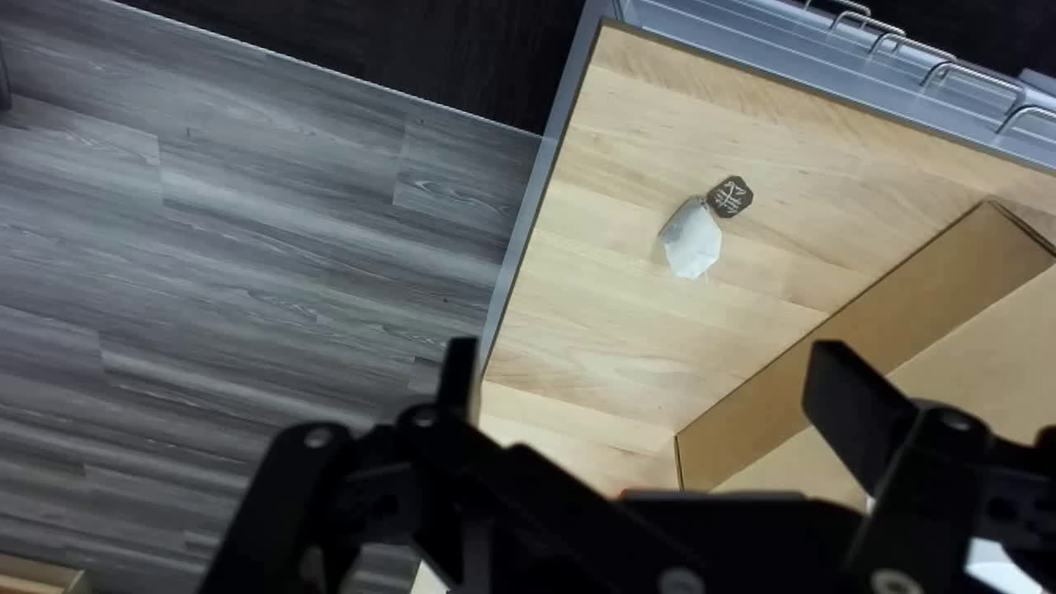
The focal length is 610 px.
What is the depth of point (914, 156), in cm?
41.2
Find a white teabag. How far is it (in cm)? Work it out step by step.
Pixel: (690, 236)
Edge pixels: (666, 254), (716, 224)
Apparent size = sqrt((716 - 666)**2 + (254 - 224)**2) = 58 px
Actual size ~ 4.2 cm
Distance from the camera = focal length * actual size / apparent size = 610 * 4.2 / 58 = 44.2 cm
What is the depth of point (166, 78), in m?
1.291
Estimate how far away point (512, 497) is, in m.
0.086
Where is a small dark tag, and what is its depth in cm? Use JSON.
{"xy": [731, 195], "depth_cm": 43.7}
